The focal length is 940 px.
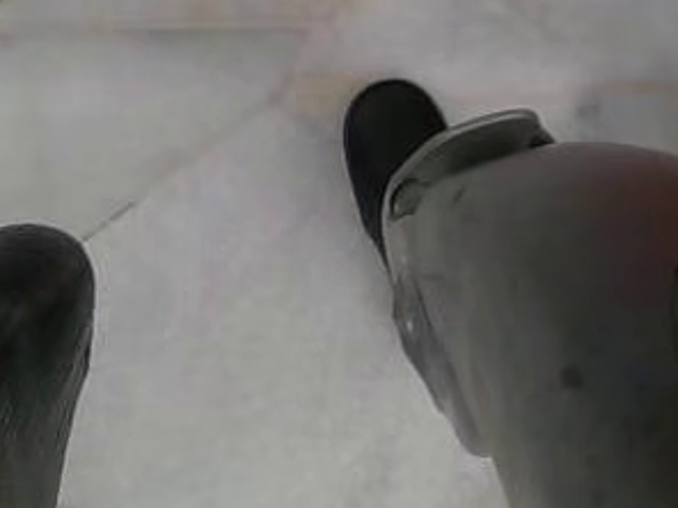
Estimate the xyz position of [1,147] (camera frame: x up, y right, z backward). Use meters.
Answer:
(0.071, -0.226, -0.611)

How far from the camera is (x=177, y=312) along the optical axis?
2.067 feet

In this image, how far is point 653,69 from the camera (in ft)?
2.02

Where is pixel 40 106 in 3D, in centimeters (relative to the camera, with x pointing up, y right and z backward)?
(9.8, -19.9, -60.8)

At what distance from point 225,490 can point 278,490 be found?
0.04 meters

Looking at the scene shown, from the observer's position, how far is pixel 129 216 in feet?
2.04

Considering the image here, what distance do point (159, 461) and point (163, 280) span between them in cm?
12.4

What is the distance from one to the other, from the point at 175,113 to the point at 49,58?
0.299 feet

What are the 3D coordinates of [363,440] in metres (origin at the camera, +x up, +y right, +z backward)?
(-0.125, 0.016, -0.644)

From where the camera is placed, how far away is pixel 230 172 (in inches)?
24.30

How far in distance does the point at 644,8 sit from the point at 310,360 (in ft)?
1.05

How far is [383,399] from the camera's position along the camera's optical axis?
64.1 cm

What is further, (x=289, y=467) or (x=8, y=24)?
(x=289, y=467)

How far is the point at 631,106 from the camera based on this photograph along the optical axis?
618 mm

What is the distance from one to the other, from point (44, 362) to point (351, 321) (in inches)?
21.79

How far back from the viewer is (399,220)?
0.31m

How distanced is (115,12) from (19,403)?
1.854 ft

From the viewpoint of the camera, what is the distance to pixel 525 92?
61.5 cm

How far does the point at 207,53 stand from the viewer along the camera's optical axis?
0.60 m
